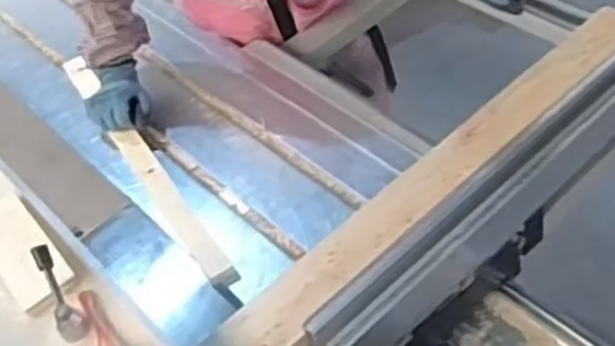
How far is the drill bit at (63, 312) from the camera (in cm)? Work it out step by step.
Opposite edges: (33, 247), (79, 340)
Physical size ≈ 12.1 cm
Size in pixels = √((79 − 33)² + (340 − 247)²) = 104 px
Focal length ≈ 820 px
Distance = focal length × physical size ÷ size in pixels = 820 × 12.1 ÷ 104 = 95.4 cm
